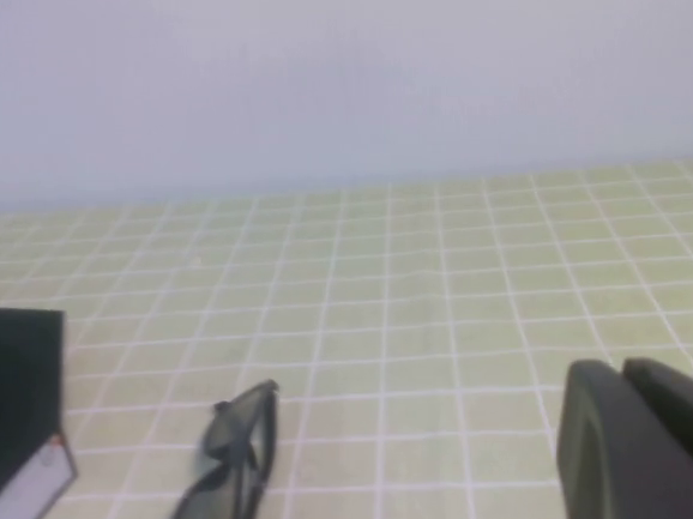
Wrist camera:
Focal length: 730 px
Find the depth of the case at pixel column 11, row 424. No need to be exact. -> 16 inches
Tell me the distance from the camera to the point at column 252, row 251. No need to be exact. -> 26 inches
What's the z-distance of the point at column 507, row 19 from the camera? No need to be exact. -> 27 inches
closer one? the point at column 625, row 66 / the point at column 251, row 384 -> the point at column 251, row 384
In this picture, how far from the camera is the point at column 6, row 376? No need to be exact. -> 16 inches
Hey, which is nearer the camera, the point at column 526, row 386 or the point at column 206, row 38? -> the point at column 526, row 386
